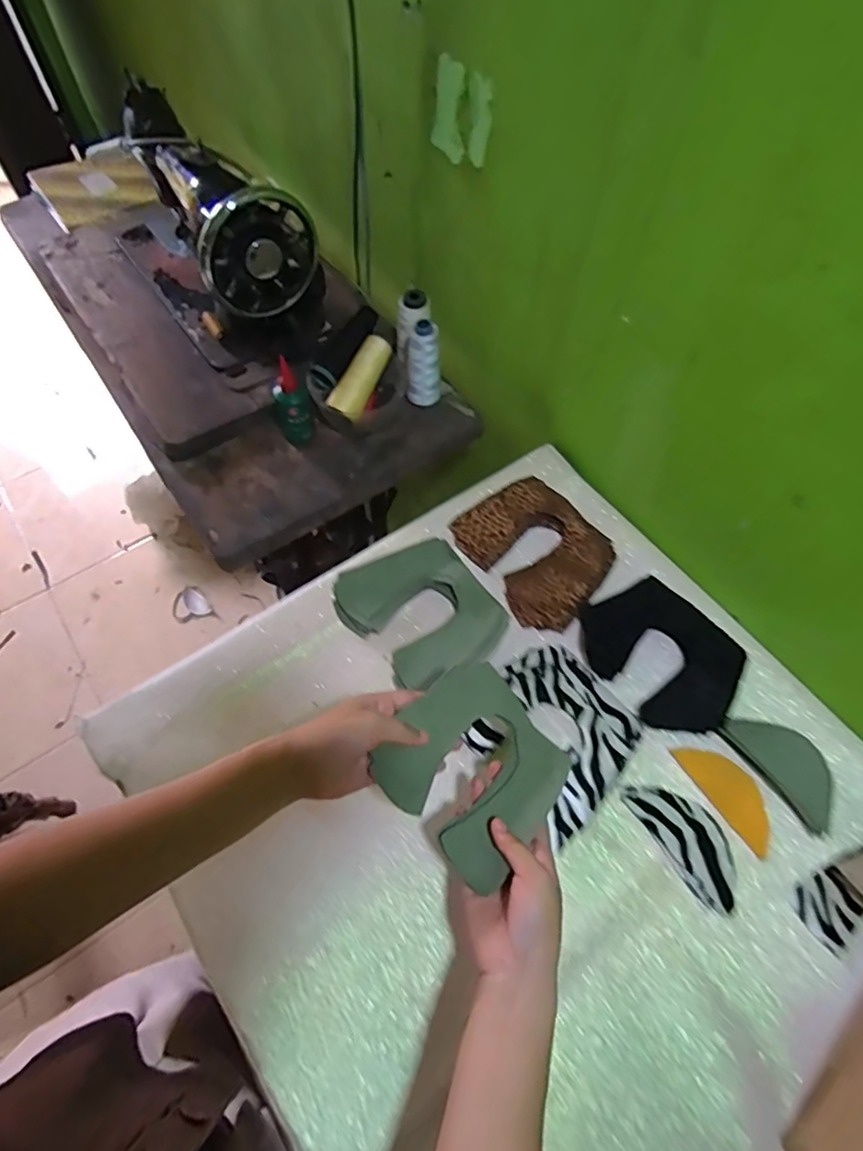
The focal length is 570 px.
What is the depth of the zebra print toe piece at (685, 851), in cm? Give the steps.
Opposite edges: (633, 786), (730, 914)
Actual size ≈ 14.5 cm
Apparent size = √((730 − 633)² + (914 − 786)²) = 161 px
Distance = focal length × actual size / apparent size = 570 × 14.5 / 161 = 51.3 cm
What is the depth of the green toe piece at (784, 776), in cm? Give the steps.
Opposite edges: (725, 720), (828, 831)
Actual size ≈ 14.2 cm
Apparent size = √((828 − 725)² + (831 − 720)²) = 151 px
Distance = focal length × actual size / apparent size = 570 × 14.2 / 151 = 53.6 cm
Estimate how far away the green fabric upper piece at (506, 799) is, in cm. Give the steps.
Opposite edges: (412, 702), (534, 836)
Actual size ≈ 14.5 cm
Apparent size = √((534 − 412)² + (836 − 702)²) = 181 px
Distance = focal length × actual size / apparent size = 570 × 14.5 / 181 = 45.7 cm
